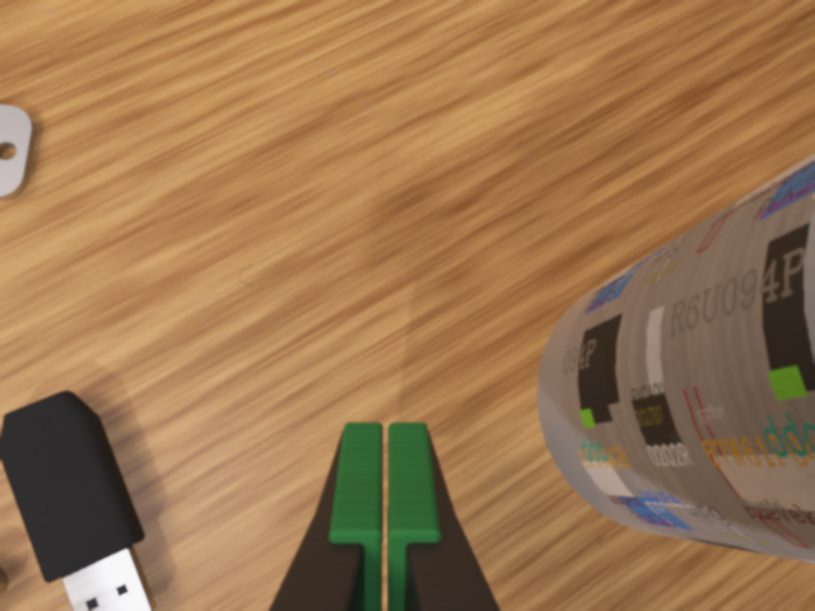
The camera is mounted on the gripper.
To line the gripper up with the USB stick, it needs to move 5.4 centimeters left.
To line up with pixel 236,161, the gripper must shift left.
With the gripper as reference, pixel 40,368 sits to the left.
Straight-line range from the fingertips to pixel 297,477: 3.5 centimeters.
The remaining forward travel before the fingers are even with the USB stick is 1.3 centimeters.
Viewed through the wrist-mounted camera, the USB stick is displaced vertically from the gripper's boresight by 0.8 centimeters down.
